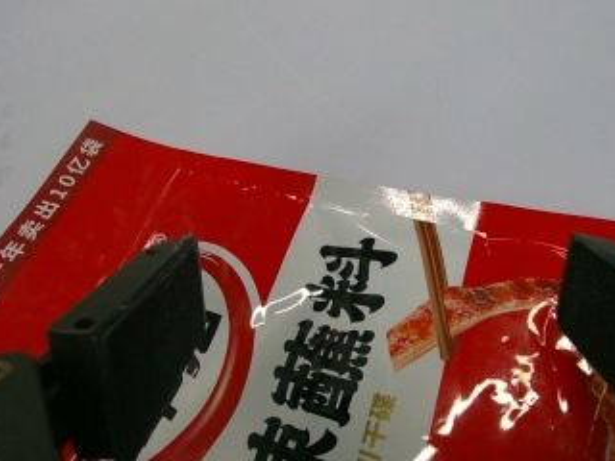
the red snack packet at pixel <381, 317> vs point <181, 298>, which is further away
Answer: The red snack packet at pixel <381, 317> is deeper.
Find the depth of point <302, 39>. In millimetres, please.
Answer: About 206 mm from the camera.
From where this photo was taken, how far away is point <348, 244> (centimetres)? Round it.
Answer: About 14 cm.
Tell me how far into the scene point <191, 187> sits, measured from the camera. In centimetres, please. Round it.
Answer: Maybe 16 cm.
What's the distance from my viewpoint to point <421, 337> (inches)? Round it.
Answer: 4 in, roughly.
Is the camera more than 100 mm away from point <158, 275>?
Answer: Nope
